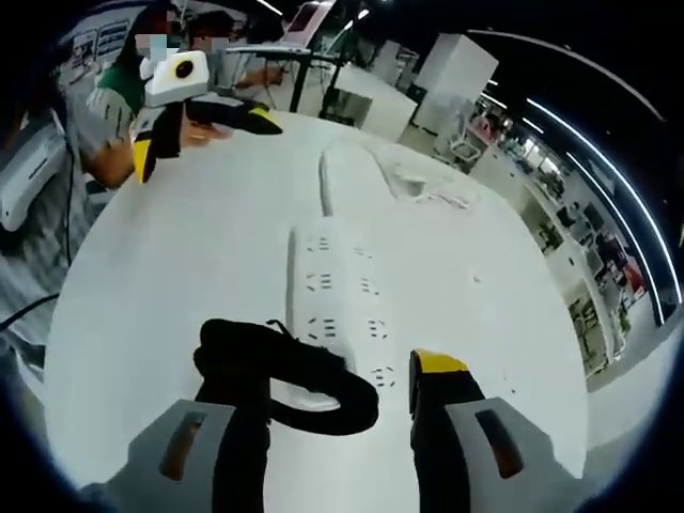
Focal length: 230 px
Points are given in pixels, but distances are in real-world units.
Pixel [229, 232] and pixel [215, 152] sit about 20.3 cm from each other.
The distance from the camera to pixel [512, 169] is 188.4 cm.
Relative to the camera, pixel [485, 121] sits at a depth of 277.6 cm.
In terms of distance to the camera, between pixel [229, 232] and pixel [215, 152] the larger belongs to pixel [215, 152].
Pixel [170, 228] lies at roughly 21.6 cm from the camera.
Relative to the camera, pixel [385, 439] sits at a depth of 15.5 cm.
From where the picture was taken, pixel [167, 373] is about 13.2 cm away.
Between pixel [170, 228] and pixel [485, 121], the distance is 437.8 cm.
